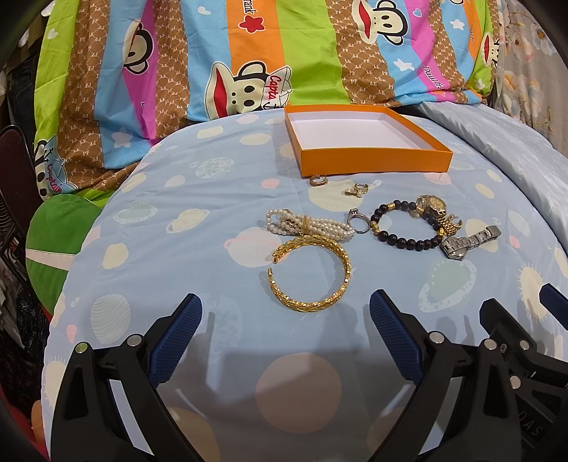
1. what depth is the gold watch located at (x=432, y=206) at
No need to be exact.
approx. 7 inches
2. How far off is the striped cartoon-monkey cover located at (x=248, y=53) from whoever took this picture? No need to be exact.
approx. 15 inches
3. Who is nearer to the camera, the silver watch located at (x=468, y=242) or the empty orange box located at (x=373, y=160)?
the silver watch
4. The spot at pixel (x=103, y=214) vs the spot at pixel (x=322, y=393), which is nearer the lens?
the spot at pixel (x=322, y=393)
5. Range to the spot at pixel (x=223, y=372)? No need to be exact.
approx. 4 inches
